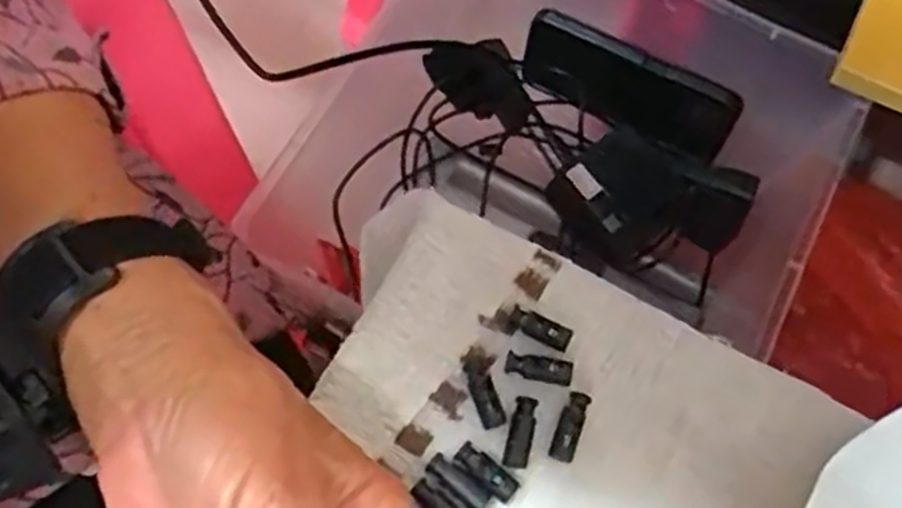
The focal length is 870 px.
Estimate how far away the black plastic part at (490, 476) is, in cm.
30.3
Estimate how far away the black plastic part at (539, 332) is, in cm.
32.1
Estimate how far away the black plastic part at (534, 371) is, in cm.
31.5
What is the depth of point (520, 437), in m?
0.31
